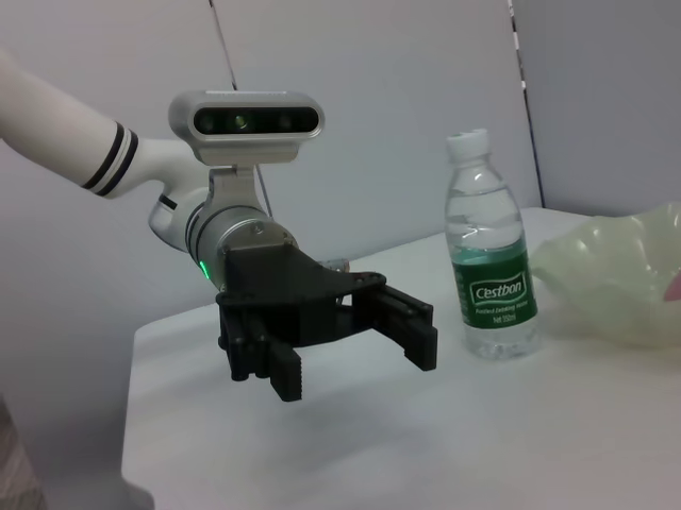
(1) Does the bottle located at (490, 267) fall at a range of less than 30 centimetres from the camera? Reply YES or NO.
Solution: NO
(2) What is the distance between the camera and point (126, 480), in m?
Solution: approx. 0.473 metres
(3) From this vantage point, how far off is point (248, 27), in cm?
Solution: approx. 83.8 centimetres
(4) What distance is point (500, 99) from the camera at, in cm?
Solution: approx. 94.1 centimetres
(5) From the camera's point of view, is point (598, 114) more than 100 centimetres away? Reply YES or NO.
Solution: NO
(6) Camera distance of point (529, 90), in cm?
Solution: approx. 93.8 centimetres
